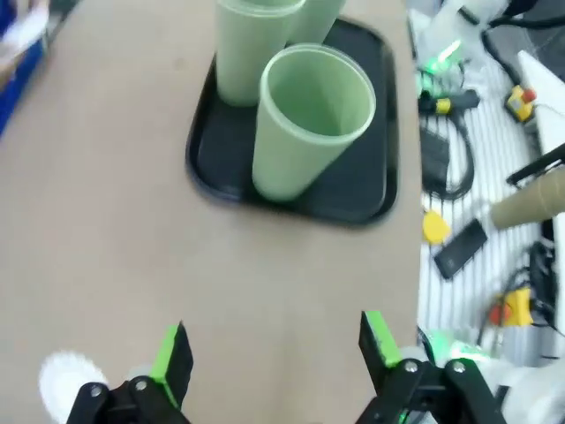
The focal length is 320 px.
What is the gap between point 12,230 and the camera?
0.927ft

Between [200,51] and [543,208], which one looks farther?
[543,208]

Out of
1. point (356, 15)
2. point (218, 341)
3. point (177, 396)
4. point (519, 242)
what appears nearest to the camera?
point (177, 396)

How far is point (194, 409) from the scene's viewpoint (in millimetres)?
279

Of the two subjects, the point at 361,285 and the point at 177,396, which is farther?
the point at 361,285

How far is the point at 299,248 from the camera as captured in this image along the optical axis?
35.0cm

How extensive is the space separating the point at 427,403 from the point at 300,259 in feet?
0.855

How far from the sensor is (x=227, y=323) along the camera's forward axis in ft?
1.024

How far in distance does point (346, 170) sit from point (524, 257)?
1.871ft

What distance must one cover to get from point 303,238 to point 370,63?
303 mm

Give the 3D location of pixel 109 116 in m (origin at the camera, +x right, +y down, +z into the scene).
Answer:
(-0.208, -0.125, 0.342)

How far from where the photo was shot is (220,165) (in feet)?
1.161

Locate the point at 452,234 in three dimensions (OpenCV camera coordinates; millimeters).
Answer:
(345, 33, 570)

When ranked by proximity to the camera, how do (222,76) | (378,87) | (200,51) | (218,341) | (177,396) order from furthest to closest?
(378,87)
(200,51)
(222,76)
(218,341)
(177,396)

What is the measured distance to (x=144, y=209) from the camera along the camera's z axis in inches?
12.81

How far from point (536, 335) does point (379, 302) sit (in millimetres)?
548

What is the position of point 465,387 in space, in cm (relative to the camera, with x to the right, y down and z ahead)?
(5.9, 5.3, 7.8)

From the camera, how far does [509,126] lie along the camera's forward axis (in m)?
0.705

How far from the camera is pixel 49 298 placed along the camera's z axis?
10.89 inches

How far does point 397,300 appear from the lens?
35.5 cm

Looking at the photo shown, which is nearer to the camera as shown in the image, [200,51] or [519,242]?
[200,51]

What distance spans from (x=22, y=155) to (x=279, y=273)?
0.353 metres

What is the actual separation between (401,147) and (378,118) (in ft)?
0.167
